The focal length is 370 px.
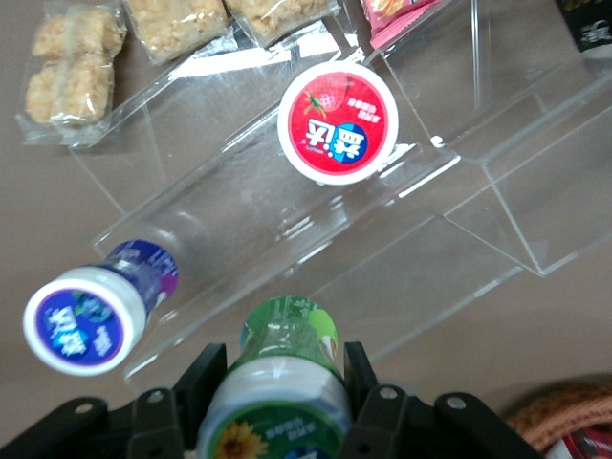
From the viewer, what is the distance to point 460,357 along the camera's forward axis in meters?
0.381

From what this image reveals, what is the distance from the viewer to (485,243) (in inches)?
13.87

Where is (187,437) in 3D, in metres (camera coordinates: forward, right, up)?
(0.109, -0.036, -0.062)

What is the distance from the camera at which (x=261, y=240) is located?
0.349 m

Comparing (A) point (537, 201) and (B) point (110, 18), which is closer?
(B) point (110, 18)

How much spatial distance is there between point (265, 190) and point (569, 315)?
0.329m

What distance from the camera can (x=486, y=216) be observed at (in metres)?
0.346

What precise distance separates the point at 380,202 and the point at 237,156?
0.137 meters

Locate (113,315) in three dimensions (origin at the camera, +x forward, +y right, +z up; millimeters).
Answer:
(186, -100, -43)

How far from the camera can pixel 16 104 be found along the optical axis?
0.323 metres

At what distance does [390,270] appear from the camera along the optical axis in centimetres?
35.8

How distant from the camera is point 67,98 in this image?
0.918 feet

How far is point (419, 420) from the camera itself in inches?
3.95

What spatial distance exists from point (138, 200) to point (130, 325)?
0.183 m

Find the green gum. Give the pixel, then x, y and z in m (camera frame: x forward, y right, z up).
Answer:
[284,365], at (0.123, -0.009, -0.046)

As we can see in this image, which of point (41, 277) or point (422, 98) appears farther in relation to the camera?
point (41, 277)

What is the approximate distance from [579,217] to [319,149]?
310 millimetres

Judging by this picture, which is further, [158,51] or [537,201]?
[537,201]
